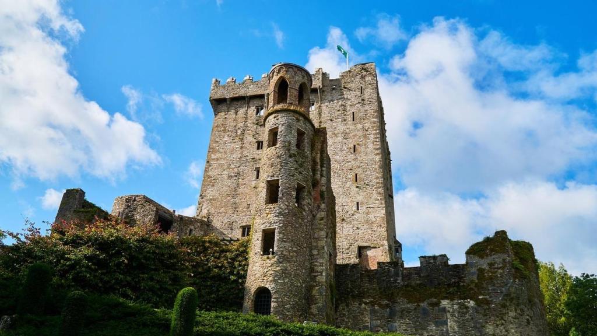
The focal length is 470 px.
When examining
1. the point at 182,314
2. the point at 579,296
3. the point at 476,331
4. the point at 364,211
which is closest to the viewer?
the point at 182,314

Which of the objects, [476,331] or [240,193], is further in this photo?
[240,193]

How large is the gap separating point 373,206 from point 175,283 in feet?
57.3

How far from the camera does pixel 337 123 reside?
3934cm

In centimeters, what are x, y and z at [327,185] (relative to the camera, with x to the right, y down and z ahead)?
(146, 90, 2386)

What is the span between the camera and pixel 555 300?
107 ft

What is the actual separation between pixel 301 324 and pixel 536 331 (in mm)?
9846

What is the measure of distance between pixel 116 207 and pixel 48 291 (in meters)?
13.5

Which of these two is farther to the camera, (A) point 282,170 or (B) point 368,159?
(B) point 368,159

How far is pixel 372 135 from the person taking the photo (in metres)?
37.8

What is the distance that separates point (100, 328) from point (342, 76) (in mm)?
31358

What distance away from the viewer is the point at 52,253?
19250 mm

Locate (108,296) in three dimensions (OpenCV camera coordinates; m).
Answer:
(-7.40, 4.97, 18.31)

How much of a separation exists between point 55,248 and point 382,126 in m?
28.6

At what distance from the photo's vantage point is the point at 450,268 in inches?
845

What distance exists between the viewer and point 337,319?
21.8m

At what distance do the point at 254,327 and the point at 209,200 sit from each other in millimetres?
23510

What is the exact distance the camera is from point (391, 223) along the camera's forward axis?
35438 mm

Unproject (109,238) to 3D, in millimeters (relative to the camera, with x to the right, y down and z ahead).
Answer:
(-8166, 3067, 20406)

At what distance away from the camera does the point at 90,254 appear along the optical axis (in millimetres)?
19469

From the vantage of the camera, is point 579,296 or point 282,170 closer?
point 282,170

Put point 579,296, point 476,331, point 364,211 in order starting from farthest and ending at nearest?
point 364,211 > point 579,296 > point 476,331

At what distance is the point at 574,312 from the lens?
2880 centimetres
